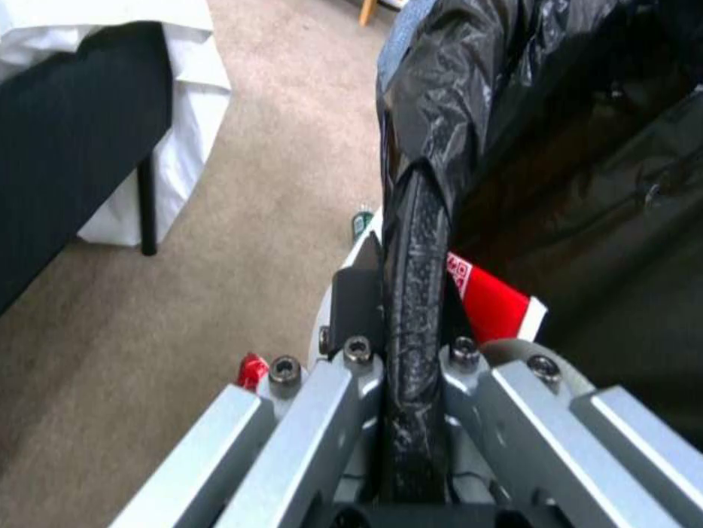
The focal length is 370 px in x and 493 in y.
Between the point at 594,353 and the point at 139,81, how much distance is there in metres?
0.501

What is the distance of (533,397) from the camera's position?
0.075 m

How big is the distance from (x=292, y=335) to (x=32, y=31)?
475 mm

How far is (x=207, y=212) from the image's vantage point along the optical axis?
2.505 ft

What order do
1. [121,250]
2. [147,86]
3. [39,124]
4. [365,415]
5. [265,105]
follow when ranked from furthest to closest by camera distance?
[265,105], [121,250], [147,86], [39,124], [365,415]

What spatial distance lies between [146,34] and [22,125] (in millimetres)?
149

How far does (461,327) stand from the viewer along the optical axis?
0.108 m

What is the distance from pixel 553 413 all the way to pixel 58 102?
443 mm

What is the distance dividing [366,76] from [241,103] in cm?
55.6

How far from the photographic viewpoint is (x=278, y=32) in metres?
1.326

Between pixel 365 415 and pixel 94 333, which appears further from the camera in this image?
pixel 94 333

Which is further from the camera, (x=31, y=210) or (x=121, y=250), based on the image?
(x=121, y=250)

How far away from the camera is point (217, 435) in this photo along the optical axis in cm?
7.2

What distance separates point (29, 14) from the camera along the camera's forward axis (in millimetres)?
280

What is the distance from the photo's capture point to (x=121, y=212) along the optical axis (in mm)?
608

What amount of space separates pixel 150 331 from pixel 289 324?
229 mm

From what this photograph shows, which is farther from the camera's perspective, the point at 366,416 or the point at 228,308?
the point at 228,308

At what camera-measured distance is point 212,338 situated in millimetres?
621

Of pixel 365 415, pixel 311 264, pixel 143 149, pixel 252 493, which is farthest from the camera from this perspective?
pixel 311 264

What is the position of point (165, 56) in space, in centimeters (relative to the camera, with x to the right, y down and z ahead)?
(-23.7, -19.8, 46.3)

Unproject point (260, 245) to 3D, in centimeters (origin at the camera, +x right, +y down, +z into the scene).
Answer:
(-19.1, -2.9, 76.3)

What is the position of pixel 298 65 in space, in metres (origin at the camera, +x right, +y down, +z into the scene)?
(-0.182, -0.505, 1.244)

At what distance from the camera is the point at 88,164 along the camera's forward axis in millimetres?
420
